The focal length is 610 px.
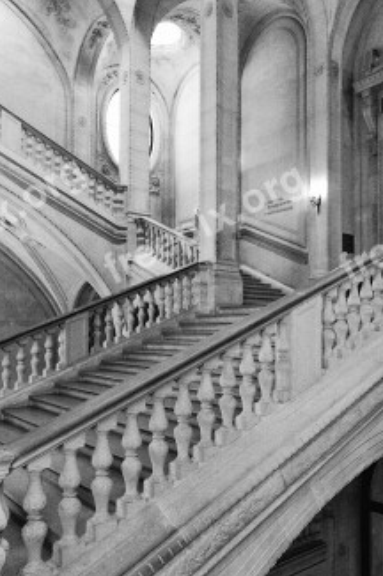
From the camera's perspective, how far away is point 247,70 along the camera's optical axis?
13.8 metres

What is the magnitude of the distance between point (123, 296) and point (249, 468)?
4661 millimetres

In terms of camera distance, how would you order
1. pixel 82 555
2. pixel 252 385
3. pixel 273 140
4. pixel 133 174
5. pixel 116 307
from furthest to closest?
pixel 273 140 → pixel 133 174 → pixel 116 307 → pixel 252 385 → pixel 82 555

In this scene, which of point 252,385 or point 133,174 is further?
point 133,174

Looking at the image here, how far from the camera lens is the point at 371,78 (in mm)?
11410

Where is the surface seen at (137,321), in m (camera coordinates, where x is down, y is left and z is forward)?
(0.49, 0.77, 8.88)

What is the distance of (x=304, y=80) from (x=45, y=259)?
6521 mm

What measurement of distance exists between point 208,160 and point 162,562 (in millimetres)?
6877

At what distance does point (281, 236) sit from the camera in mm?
12490

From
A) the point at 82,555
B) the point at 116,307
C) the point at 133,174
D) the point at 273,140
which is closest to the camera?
the point at 82,555

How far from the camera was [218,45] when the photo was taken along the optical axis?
9.11 m

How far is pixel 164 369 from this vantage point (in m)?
3.62

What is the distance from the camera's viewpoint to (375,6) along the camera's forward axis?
37.4 feet

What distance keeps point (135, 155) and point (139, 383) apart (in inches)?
309

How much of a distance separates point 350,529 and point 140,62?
8790 millimetres

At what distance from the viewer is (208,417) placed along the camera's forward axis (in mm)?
3595

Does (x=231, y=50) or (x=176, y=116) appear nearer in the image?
(x=231, y=50)

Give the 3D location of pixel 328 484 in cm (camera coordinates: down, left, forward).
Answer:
(134, -94, 409)

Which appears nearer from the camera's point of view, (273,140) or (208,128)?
(208,128)

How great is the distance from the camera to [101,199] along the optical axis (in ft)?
33.9

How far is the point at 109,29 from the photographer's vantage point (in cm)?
1343

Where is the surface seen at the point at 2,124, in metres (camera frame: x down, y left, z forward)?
(-2.45, 2.81, 9.36)

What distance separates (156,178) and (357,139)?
530cm
